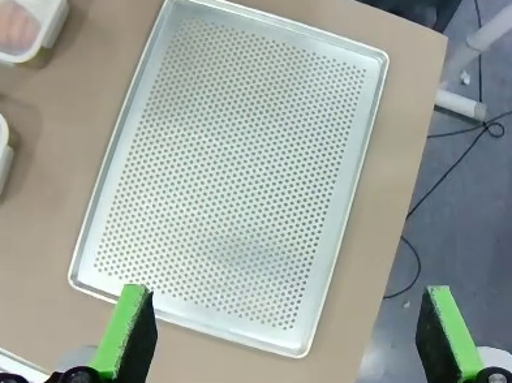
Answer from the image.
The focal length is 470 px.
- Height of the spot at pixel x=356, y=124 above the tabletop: 0.0 centimeters
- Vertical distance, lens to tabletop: 57.5 centimeters
